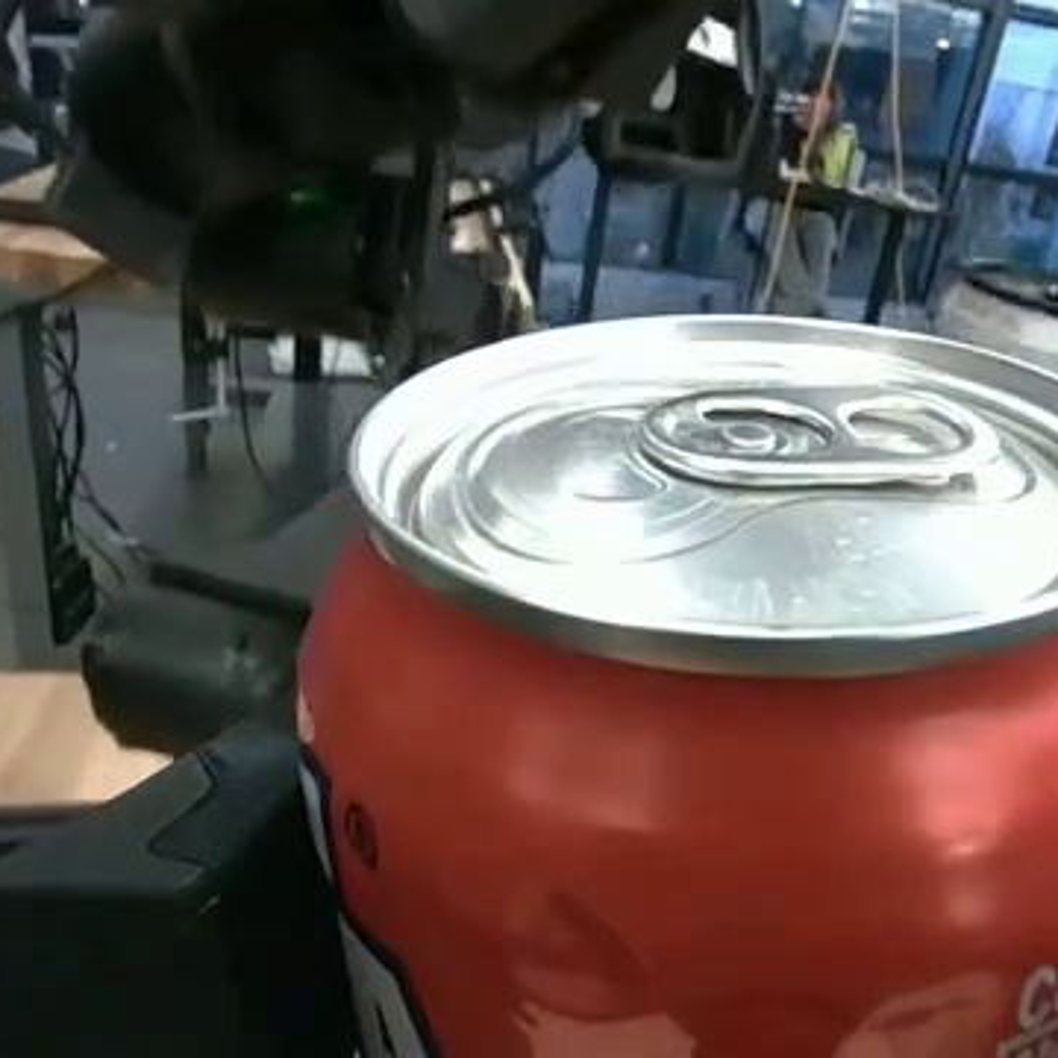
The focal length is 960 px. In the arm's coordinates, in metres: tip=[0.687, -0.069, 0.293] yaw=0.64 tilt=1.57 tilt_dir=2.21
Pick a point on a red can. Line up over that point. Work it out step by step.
Red can: at (750, 733)
Going straight down, the gripper lands at: (731, 679)
Gap right in the image: about -0.008 m
Gap up in the image: about -0.045 m
Image right, in the arm's axes = (cos(yaw), sin(yaw)) = (cos(0.64), sin(0.64)) = (0.802, 0.597)
Image up, in the arm's axes = (-sin(yaw), cos(yaw)) = (-0.597, 0.802)
Move = gap right * image right + gap up * image up = -0.008 * (0.802, 0.597) + (-0.045) * (-0.597, 0.802) = (0.020, -0.041) m
New position = tip + move = (0.687, -0.069) + (0.020, -0.041) = (0.707, -0.110) m
Distance to move = sqrt(0.020^2 + (-0.041)^2) = 0.046 m
Lined up already (within 0.02 m)? 0.046 >= 0.02, so no
